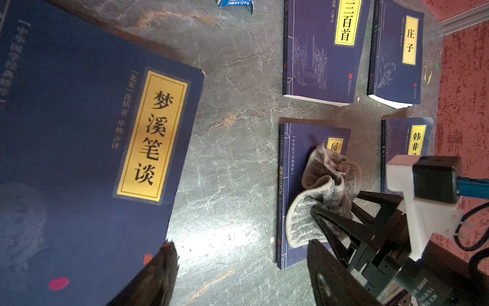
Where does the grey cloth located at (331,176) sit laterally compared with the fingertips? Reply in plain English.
Centering the tool tip on the grey cloth located at (331,176) calls for a sideways translation of 5.0 inches right.

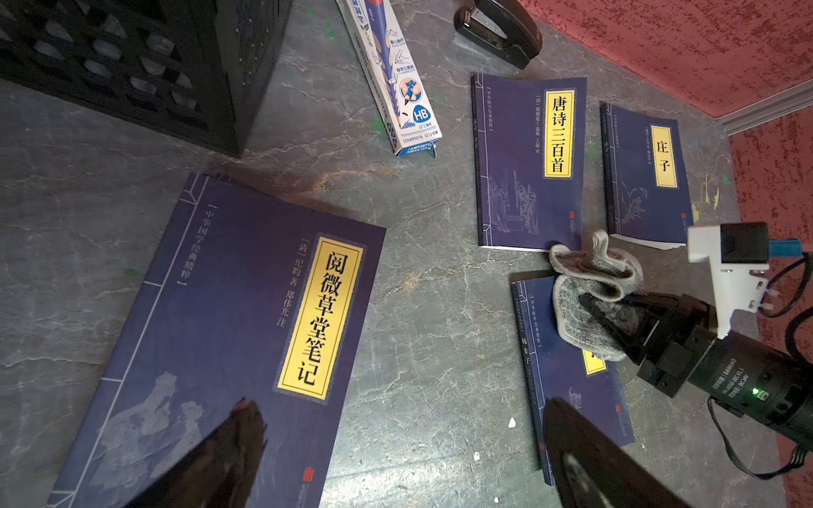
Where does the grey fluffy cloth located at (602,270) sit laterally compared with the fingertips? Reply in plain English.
Centering the tool tip on the grey fluffy cloth located at (602,270) calls for a sideways translation of 8.2 inches right.

